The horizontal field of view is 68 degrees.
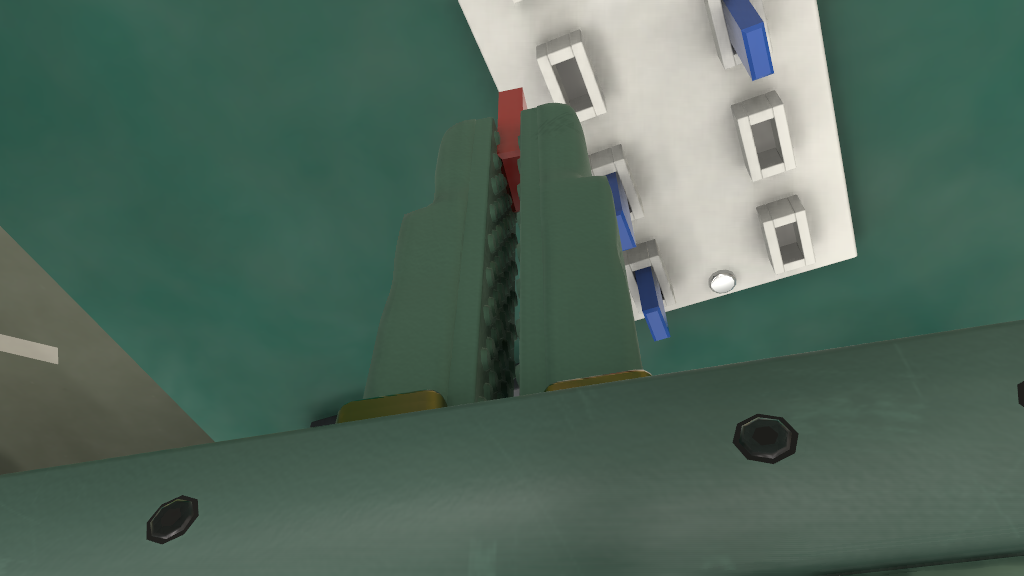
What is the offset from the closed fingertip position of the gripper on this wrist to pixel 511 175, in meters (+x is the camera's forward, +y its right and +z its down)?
(-0.009, -0.001, 0.005)

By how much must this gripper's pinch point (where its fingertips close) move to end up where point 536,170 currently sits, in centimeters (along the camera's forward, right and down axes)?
(-2.6, 0.3, 0.7)

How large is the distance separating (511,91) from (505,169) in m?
0.026

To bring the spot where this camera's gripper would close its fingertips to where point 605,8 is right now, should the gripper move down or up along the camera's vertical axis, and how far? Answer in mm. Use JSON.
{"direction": "up", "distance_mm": 46}

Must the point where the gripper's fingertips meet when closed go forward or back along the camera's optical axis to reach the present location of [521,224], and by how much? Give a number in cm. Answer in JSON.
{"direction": "back", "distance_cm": 3.7}

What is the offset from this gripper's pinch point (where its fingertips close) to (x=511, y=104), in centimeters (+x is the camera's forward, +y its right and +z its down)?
(0.4, -0.1, -1.1)

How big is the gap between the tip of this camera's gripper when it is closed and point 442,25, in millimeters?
76

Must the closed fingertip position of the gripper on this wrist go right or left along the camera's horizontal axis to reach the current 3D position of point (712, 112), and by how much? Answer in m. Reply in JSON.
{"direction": "right", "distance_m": 0.055}

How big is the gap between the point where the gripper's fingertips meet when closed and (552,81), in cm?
5.7

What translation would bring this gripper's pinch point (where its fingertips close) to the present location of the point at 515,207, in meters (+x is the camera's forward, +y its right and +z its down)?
(-0.005, -0.001, 0.010)

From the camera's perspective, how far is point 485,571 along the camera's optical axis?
0.056 metres

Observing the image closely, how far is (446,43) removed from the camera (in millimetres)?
211

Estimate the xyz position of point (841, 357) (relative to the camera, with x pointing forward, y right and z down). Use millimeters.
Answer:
(63, 27, 6)

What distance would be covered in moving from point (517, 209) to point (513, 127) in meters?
0.016

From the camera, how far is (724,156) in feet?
0.731

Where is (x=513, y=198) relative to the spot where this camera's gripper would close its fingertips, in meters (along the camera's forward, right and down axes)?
(-0.006, -0.001, 0.009)

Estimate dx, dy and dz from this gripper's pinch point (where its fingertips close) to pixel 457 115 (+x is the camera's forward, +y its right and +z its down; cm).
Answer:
(7.4, -1.7, -2.5)

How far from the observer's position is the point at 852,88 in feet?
0.714

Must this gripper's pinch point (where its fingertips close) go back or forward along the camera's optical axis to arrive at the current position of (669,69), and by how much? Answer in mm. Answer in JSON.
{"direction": "forward", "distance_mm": 56}
